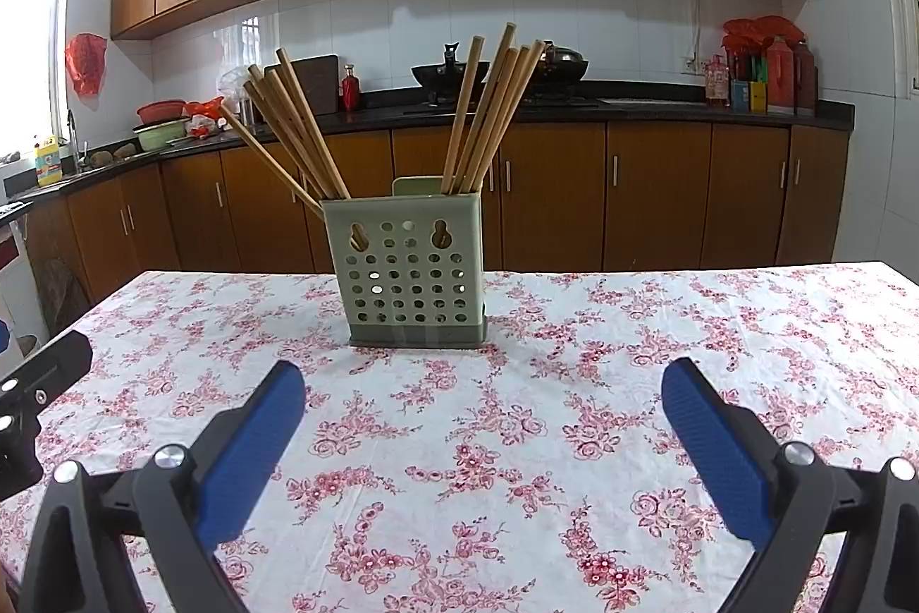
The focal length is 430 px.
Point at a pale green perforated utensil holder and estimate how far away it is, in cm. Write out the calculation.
Position in the image: (414, 286)
Endpoints: (400, 179), (407, 346)
Apparent size = √((407 - 400)² + (346 - 179)²) = 167 px
Actual size ≈ 15.2 cm
Depth = focal length × actual size / apparent size = 430 × 15.2 / 167 = 39.1 cm
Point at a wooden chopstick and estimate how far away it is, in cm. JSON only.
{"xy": [452, 152], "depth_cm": 30.1}
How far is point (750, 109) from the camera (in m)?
1.643
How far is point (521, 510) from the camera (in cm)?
21.4
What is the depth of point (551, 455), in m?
0.255
